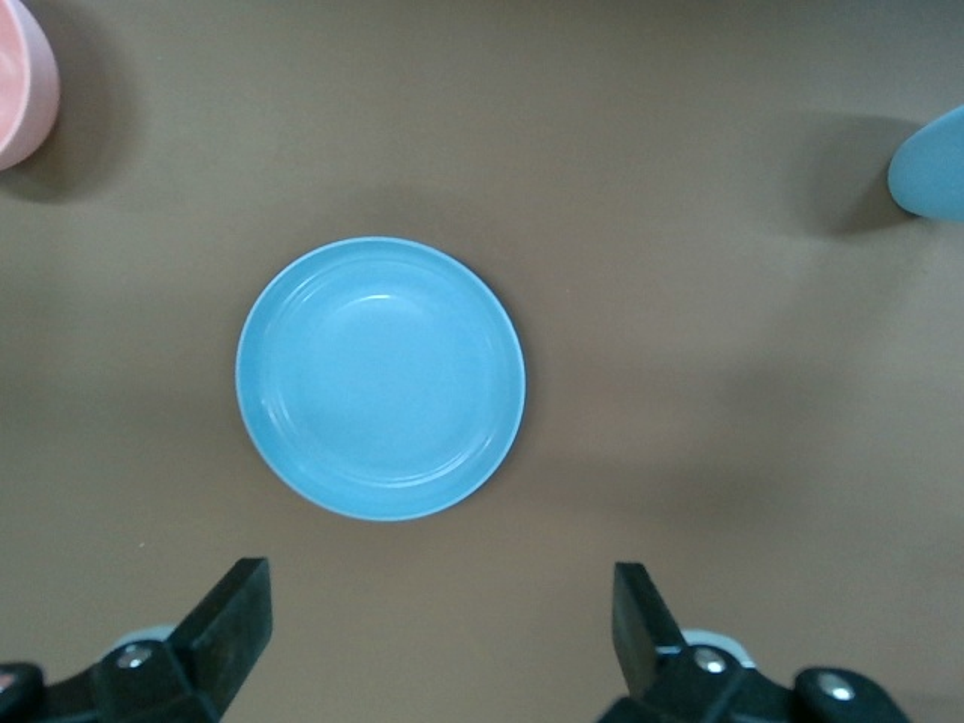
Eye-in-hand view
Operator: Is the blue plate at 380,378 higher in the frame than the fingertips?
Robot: Yes
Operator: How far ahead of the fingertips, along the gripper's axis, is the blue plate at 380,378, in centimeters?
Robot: 25.8 cm
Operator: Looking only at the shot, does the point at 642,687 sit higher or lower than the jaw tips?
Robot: Lower
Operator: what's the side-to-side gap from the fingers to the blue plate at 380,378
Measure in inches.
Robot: Left: 2.4 in
